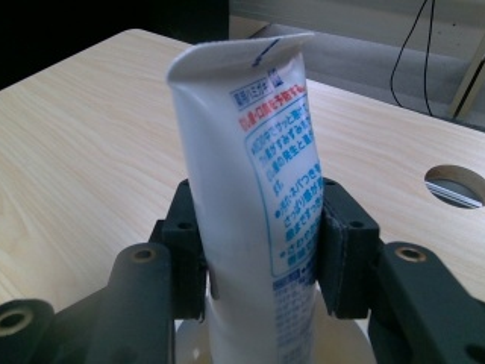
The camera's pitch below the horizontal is 47 degrees.
